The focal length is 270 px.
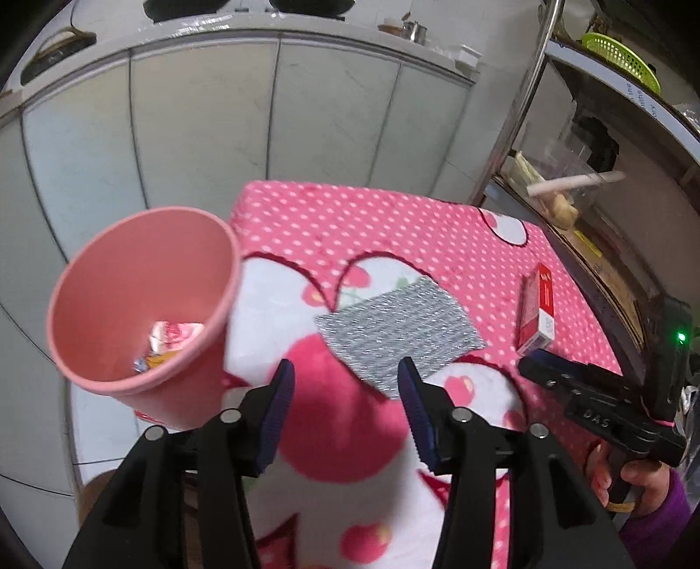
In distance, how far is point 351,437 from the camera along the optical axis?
0.514 feet

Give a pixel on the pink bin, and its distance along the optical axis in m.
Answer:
[145,298], 0.301 m

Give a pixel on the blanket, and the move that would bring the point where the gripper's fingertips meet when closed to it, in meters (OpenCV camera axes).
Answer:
(359, 228), offset (0.013, -0.112, 0.165)

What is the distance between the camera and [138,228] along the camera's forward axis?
0.802 feet

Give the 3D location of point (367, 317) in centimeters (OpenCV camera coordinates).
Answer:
(1.6, 1.7, 22.2)

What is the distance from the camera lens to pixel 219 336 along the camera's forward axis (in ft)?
0.603

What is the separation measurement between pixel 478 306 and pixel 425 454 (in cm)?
22.5

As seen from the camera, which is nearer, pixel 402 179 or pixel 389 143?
pixel 389 143

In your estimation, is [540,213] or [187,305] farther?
[540,213]

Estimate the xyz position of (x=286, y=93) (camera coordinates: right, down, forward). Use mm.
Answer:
(-169, -559, 571)

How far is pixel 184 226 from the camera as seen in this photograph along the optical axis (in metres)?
0.263

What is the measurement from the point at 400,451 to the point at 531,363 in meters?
0.129

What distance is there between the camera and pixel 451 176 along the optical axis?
1036mm

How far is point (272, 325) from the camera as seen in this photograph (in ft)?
0.638

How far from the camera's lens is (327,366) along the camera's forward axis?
0.609ft

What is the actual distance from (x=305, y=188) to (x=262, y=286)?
0.523 feet

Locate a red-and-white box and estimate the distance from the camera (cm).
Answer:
[537, 313], 22.6 cm

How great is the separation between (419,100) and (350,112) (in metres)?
0.275

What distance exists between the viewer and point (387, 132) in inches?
32.12

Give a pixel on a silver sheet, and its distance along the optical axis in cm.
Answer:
(398,333), 21.8 cm

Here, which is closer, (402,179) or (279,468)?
(279,468)
